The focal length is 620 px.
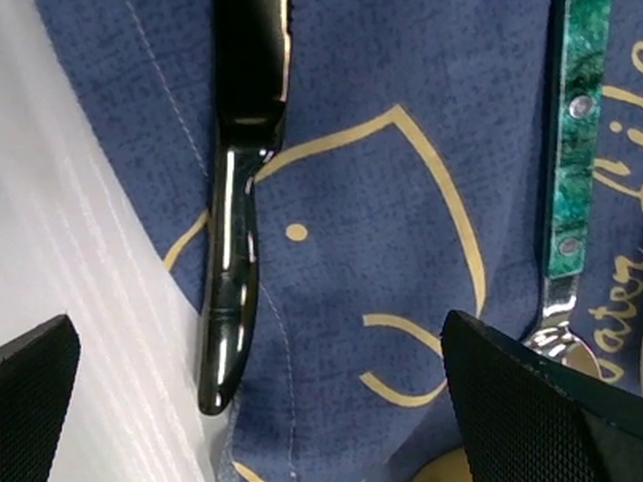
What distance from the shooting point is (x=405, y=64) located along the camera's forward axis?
0.158 metres

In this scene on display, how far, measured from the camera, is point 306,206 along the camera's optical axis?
0.593ft

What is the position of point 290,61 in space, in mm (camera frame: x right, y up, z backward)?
(-8, 45, -156)

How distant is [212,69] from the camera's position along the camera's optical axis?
0.153 m

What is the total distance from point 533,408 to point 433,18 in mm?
96

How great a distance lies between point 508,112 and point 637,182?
6.1cm

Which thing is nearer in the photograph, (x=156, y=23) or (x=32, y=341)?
(x=32, y=341)

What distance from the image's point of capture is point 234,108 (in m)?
0.158

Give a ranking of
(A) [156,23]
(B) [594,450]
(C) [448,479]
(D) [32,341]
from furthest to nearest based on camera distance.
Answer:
(C) [448,479] > (A) [156,23] > (D) [32,341] > (B) [594,450]

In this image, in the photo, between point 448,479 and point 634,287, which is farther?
point 448,479

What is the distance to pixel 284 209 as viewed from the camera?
182 mm

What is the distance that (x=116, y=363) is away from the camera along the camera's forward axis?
205mm

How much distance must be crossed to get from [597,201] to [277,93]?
11.1 cm

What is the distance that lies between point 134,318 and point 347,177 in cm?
8.3

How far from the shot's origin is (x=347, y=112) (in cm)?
16.2

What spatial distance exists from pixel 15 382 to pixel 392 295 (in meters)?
0.118

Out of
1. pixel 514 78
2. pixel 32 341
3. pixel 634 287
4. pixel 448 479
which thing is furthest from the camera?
pixel 448 479

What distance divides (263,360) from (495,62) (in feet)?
0.387

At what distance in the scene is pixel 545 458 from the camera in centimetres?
9.8

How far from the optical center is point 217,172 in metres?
0.168

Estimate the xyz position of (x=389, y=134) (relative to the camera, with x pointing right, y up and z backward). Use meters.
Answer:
(0.017, 0.028, -0.166)

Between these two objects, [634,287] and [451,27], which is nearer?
[451,27]

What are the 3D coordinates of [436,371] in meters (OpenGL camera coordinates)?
(0.036, -0.041, -0.197)
